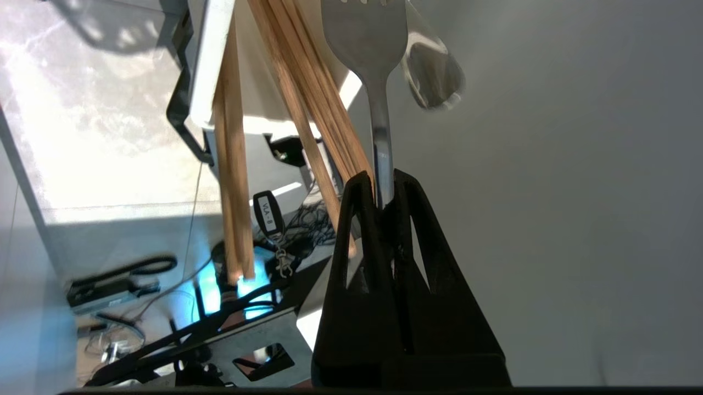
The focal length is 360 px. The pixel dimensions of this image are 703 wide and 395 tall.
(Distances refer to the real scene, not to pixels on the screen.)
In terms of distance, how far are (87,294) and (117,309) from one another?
226 millimetres

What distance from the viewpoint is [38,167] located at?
0.808 metres

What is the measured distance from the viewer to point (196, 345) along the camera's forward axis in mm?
345

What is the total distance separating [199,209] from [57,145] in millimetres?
431

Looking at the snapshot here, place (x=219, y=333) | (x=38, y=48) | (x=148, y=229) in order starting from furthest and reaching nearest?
(x=148, y=229), (x=38, y=48), (x=219, y=333)

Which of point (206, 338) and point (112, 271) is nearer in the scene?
point (206, 338)

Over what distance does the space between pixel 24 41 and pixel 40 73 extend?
62 millimetres

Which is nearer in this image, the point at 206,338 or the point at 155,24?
the point at 206,338

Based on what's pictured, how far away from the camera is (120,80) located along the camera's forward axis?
2.370 feet

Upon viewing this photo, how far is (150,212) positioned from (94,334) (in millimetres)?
920

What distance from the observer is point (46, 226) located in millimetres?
965

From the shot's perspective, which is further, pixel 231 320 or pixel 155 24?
pixel 155 24

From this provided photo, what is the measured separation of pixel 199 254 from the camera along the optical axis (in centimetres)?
137.3

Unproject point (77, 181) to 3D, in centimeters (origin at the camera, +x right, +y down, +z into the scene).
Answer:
(-68.2, -5.2, 88.2)

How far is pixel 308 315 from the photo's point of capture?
346 mm

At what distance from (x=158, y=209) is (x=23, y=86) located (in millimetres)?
482

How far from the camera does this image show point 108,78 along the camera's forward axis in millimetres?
710

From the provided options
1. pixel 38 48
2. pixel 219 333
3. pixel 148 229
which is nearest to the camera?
pixel 219 333

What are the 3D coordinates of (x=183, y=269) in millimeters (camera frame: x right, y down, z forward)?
(-666, 265, 1411)

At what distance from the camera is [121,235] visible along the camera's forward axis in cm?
111.5

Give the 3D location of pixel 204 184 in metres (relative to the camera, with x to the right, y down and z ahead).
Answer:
(-0.441, -0.053, 1.072)

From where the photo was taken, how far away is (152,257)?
50.20 inches

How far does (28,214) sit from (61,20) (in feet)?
1.552
